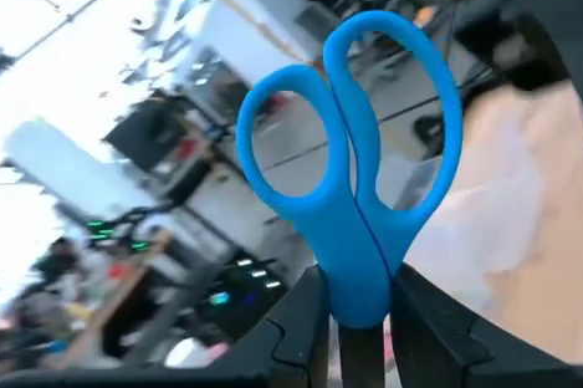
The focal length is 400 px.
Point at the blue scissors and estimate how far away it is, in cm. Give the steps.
Pixel: (358, 234)
Edges: (287, 219), (460, 110)
Span in pixels = √((460 - 287)² + (219 - 110)²) = 204 px
Real span ≈ 4.7 cm
Distance = focal length × real span / span in pixels = 400 × 4.7 / 204 = 9.2 cm
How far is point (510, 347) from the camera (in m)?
0.062
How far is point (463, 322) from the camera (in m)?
0.071
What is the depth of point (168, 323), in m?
2.553
